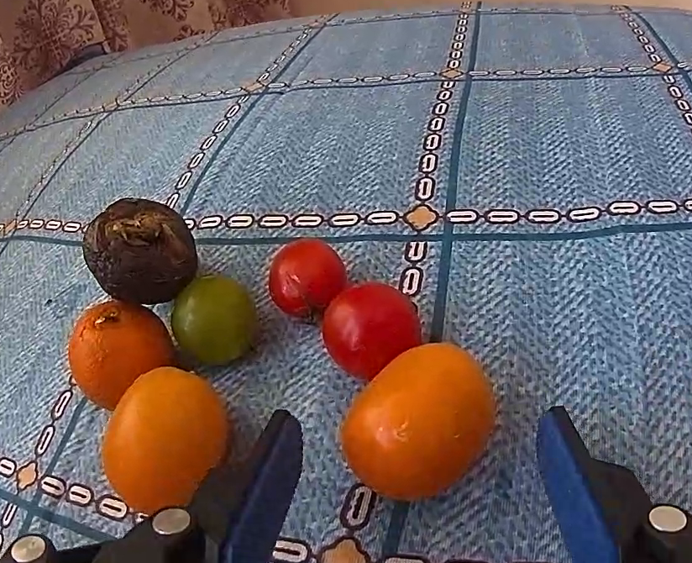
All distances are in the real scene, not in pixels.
Prompt: Judging from the image, how far is the spot at column 55, row 256 from the spot at column 309, row 534? Roughly is fine.
Response: 20 cm

Prompt: Judging from the image, how far is the spot at column 152, row 395 from the spot at column 401, row 13? Roughly is fine.
Response: 36 cm

Prompt: Judging from the image, how far is the spot at column 259, row 335 from the spot at column 464, row 86? Roughly is fine.
Response: 18 cm

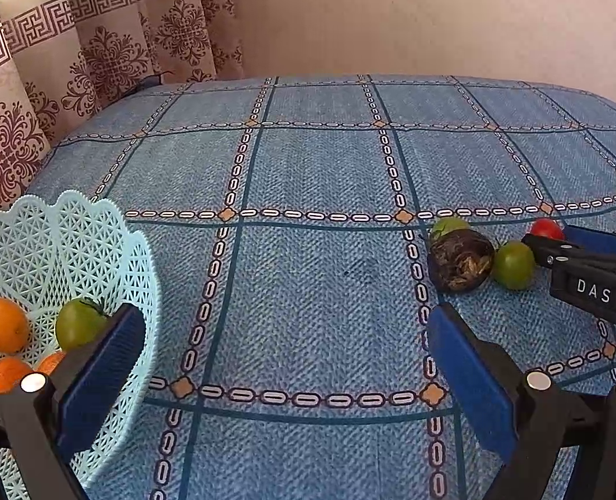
Prompt: Judging from the image, how far is the spot at column 241, row 285 from the spot at column 344, row 18? Roughly is fine.
Response: 95 cm

Prompt: Judging from the image, how far is the spot at column 107, row 254 from the spot at column 388, row 351? Roughly is fine.
Response: 17 cm

Prompt: Judging from the image, how far is the spot at column 238, row 297 from the spot at column 64, row 335? Roughly is fine.
Response: 10 cm

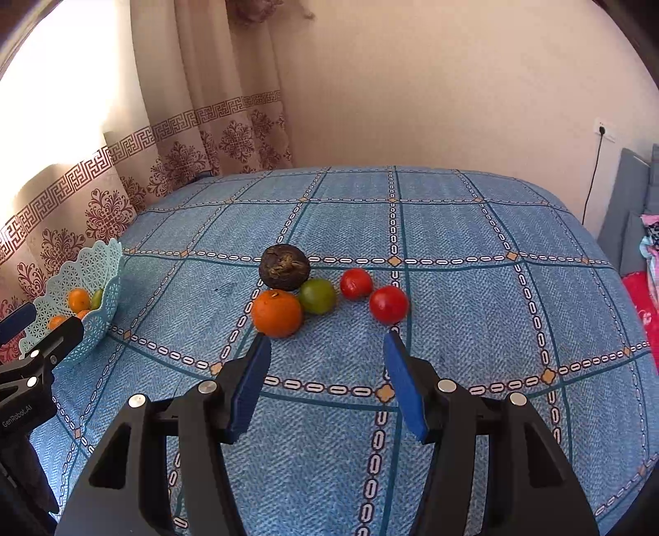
Prompt: Judging from the image, how far is the spot at column 444, row 277 from the spot at column 429, row 256? Roughly is fine.
Response: 3 cm

Prompt: Judging from the image, how far is the spot at column 234, row 304 from the spot at column 519, row 377? Roughly is fine.
Response: 24 cm

Prompt: Judging from the image, how far is the spot at column 338, row 234 from the spot at column 400, row 66? Roughly is fine.
Response: 89 cm

